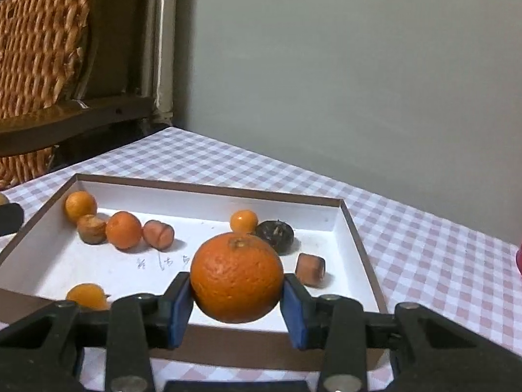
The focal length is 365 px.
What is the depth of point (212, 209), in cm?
42.5
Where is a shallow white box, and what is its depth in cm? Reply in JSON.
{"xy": [358, 249], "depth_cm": 34.0}
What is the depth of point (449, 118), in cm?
46.8
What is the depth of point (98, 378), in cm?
22.9
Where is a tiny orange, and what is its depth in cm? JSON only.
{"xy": [244, 221], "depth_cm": 39.7}
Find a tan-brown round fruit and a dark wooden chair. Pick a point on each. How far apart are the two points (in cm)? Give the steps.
Tan-brown round fruit: pixel (91, 229), depth ≈ 36.1 cm
Dark wooden chair: pixel (18, 59), depth ≈ 76.9 cm
Difference across the image ≈ 56.8 cm
Depth difference = 76.9 - 36.1 = 40.8 cm
Straight-line distance = √(difference across the image² + depth difference²) = √(56.8² + 40.8²) = 69.9 cm
